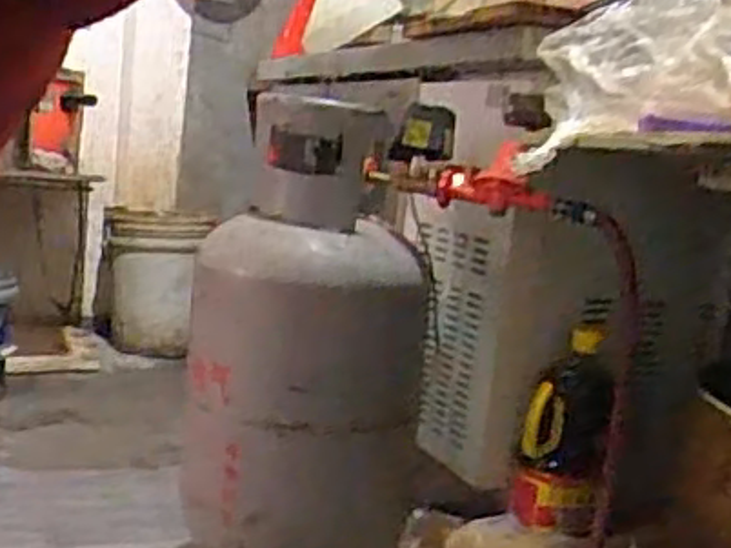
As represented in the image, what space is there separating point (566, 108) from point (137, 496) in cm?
99.1

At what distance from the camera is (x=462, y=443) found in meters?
1.377

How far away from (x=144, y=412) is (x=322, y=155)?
92.5cm

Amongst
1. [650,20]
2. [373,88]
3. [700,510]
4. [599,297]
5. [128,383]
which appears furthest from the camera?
[128,383]

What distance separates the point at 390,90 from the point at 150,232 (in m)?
1.143

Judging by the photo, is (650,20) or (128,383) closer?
(650,20)

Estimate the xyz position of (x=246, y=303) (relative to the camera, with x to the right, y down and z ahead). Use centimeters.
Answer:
(-14.4, 3.5, 124.2)

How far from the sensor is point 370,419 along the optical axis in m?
1.227

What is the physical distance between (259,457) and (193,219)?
1.435 m

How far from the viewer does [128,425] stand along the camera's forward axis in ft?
6.533

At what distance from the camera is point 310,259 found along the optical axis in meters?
1.223

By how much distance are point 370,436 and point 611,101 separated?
0.476m

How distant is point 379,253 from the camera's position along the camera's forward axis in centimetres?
123.1

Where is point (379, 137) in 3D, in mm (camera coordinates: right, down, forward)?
(16, -165, 1256)

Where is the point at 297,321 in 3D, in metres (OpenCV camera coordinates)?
(-0.082, 0.057, 1.237)

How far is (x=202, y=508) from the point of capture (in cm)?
124.9

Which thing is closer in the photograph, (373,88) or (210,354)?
(210,354)

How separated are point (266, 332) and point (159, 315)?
135.8 centimetres

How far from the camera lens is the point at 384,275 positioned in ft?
4.012

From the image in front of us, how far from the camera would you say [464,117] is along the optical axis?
1.349 meters

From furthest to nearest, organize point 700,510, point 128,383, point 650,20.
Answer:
point 128,383, point 650,20, point 700,510

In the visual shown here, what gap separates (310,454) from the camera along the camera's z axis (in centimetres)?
123.3

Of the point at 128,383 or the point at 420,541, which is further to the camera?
the point at 128,383
